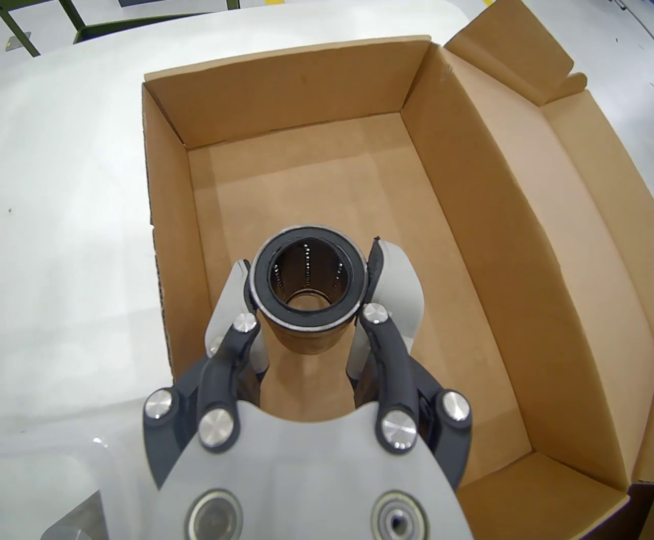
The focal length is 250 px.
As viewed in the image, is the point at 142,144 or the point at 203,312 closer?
the point at 203,312

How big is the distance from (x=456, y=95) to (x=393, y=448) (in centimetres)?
20.8

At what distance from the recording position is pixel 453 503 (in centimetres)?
4.4

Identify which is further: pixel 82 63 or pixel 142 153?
pixel 82 63

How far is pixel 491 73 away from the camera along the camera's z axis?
19.5cm

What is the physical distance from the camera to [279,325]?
3.84 inches

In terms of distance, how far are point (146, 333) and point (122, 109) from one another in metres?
0.212

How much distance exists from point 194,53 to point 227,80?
0.140 m

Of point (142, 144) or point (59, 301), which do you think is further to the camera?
point (142, 144)

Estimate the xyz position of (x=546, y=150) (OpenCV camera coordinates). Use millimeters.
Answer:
(207, -99, 203)

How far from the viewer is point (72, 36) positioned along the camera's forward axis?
958 mm

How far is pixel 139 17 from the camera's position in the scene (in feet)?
3.492

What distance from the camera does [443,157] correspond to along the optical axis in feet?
0.615

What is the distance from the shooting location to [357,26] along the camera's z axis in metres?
0.263

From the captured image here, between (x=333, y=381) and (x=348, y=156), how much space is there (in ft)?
0.593

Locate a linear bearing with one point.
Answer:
[309,301]

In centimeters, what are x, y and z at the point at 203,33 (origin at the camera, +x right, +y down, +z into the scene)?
(-12.6, -24.7, 24.9)

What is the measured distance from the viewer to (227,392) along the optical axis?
0.064 metres
